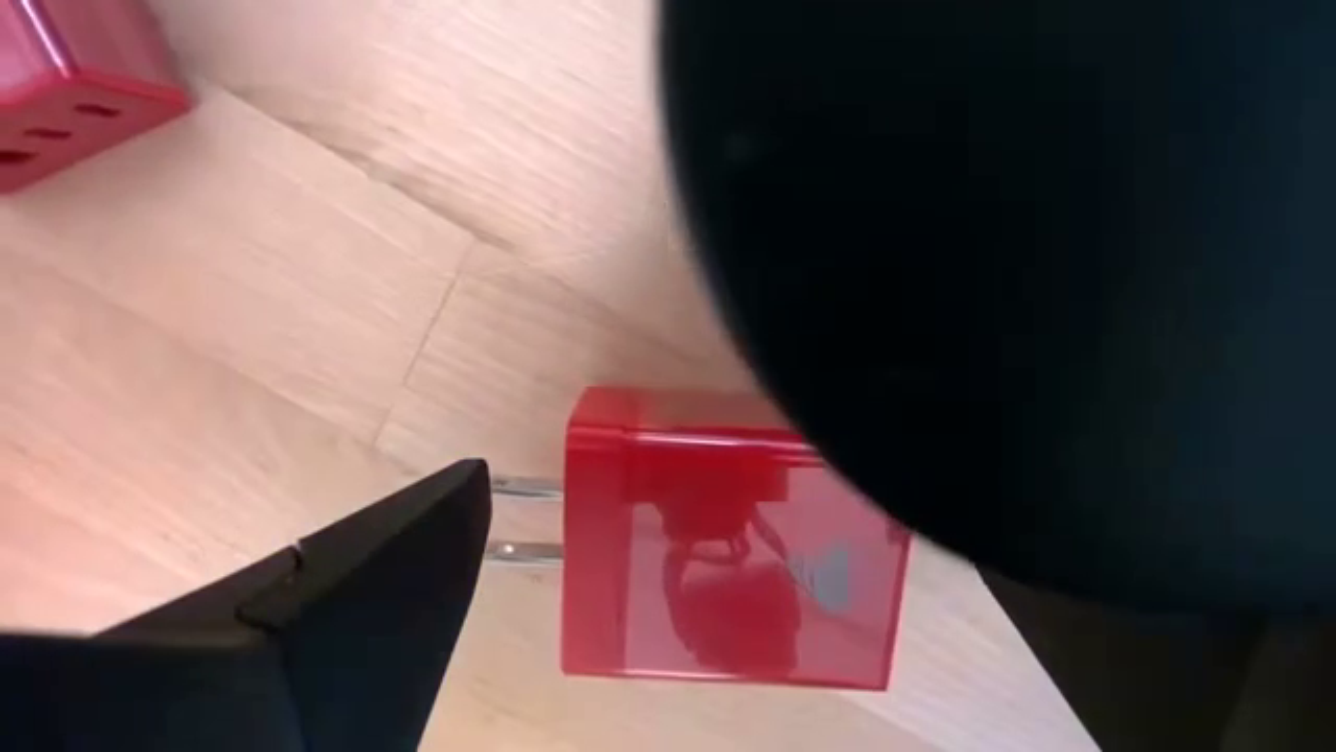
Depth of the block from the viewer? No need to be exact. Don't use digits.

Four inches.

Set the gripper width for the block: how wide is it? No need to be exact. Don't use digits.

Two inches.

